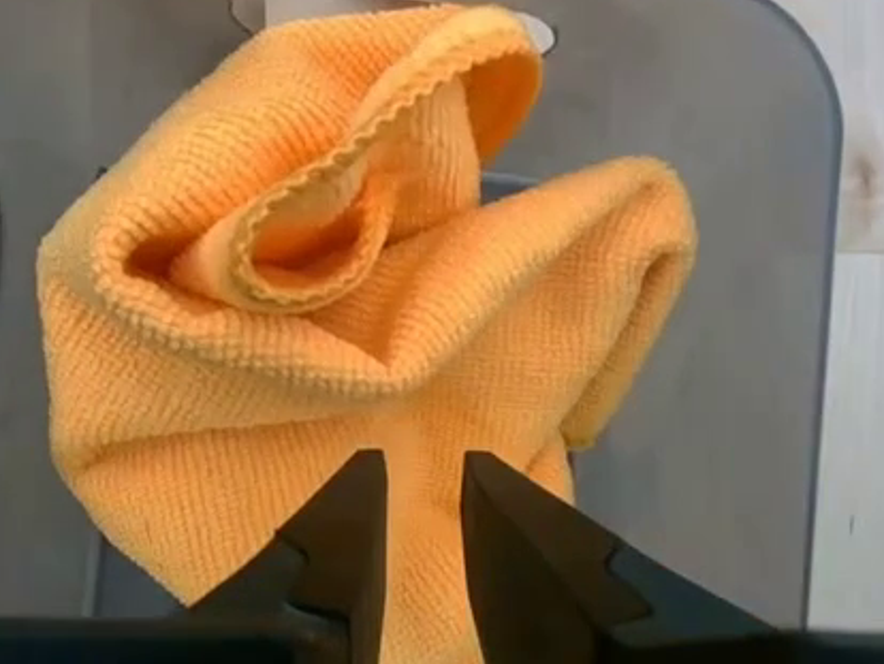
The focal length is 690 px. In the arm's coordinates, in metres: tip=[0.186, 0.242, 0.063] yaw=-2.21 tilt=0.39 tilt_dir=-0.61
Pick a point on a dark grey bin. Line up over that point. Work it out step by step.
Dark grey bin: pixel (744, 289)
Where the gripper would land: (416, 453)
Gap right in the picture ≈ 0.095 m
Gap up in the picture ≈ 0.040 m
Picture right, in the arm's axes = (cos(yaw), sin(yaw)) = (cos(-2.21), sin(-2.21)) = (-0.597, -0.803)
Picture up, in the arm's axes = (-sin(yaw), cos(yaw)) = (0.803, -0.597)
Move = gap right × picture right + gap up × picture up = 0.095 × (-0.597, -0.803) + 0.040 × (0.803, -0.597) = (-0.025, -0.100) m
Target = tip + move = (0.186, 0.242) + (-0.025, -0.100) = (0.161, 0.142) m
Length of the move = √((-0.025)² + (-0.100)²) = 0.103 m
Already lined up (within 0.02 m)? 0.103 ≥ 0.02, so no
